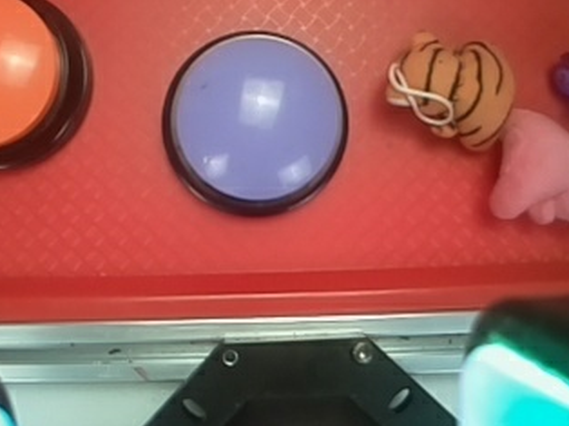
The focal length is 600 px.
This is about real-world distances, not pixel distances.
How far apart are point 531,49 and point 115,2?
0.688 feet

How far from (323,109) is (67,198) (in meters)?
0.13

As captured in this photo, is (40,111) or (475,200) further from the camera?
(475,200)

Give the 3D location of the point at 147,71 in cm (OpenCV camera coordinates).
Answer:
(-6.6, -6.9, 28.6)

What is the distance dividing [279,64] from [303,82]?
0.51 inches

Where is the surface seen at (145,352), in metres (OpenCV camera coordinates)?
(-0.066, 0.067, 0.286)

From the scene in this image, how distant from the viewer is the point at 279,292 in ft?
0.93

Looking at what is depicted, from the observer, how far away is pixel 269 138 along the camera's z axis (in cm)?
25.7

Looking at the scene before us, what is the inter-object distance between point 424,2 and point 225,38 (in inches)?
4.09

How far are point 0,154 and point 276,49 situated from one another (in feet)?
0.43

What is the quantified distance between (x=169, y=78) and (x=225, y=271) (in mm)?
98

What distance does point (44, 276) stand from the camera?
0.929ft

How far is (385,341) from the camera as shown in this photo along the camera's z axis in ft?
0.94

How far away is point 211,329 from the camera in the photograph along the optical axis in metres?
0.29

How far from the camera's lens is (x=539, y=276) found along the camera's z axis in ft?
0.98

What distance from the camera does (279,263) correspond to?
0.29 m

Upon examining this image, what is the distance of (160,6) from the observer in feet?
0.94

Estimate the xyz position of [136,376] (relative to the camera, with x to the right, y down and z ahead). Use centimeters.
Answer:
(-7.0, 7.8, 28.6)

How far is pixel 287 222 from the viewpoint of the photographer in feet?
0.96
